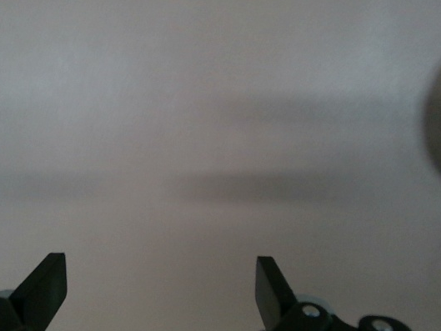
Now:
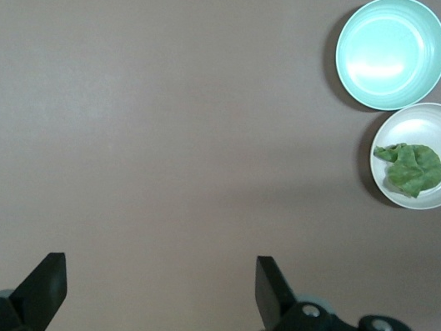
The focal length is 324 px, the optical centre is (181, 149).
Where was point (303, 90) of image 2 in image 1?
[385, 158]
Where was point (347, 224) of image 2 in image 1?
out of view
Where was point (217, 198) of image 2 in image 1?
[227, 312]
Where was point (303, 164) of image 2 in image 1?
[367, 272]
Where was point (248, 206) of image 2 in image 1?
hidden
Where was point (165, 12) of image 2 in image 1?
[164, 11]
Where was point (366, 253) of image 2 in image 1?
out of view
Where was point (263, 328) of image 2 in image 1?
on the gripper
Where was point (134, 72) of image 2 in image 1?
[107, 109]
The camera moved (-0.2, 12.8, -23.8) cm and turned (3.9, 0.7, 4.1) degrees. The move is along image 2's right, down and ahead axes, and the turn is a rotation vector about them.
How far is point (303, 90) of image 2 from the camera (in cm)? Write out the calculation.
Same point in image 1: (385, 158)
Lens distortion: small
Without the rotation = (385, 158) rotated by (-3.9, -0.7, -4.1) degrees = (381, 166)
Disparity in x = 381 − 303 = 78 px
Pixels from centre = 381 − 181 = 200 px
Depth = (focal length × move right − pixels from centre × move ahead) ÷ disparity = (324 × (-0.2) − 200 × (-23.8)) ÷ 78 = (-64.8 − (-4760)) ÷ 78 = 4695.2 ÷ 78 = 60.2 cm
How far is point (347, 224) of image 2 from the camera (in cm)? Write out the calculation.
Same point in image 1: out of view, so can't triangulate
Depth ≈ 62.7 cm
